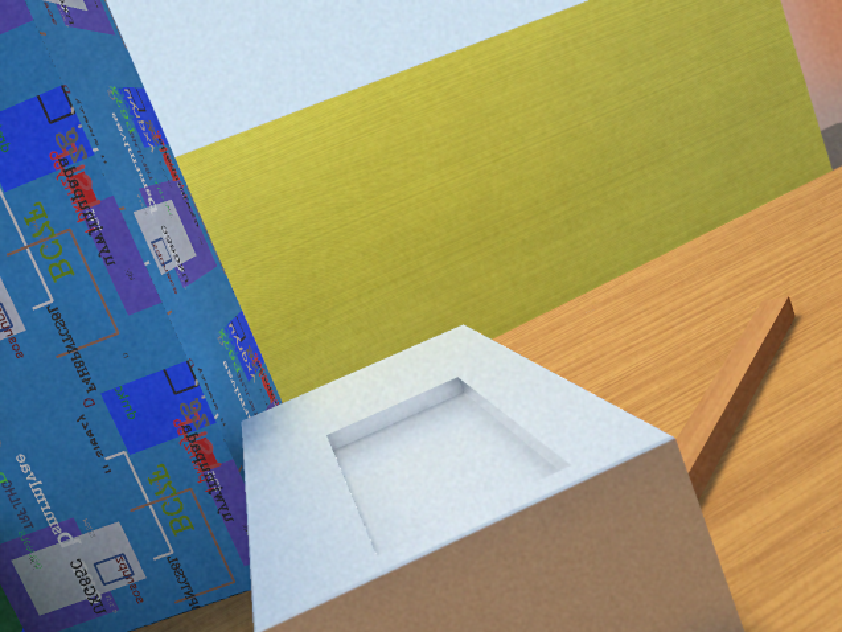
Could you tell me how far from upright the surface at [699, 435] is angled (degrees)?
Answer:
89 deg.
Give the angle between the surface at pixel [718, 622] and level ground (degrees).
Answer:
90 deg.
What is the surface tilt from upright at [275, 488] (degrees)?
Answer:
90 deg.
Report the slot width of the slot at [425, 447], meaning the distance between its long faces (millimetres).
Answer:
40mm.
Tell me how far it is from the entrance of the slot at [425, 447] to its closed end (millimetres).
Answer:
5mm.
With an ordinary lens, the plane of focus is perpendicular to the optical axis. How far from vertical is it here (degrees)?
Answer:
11 deg.
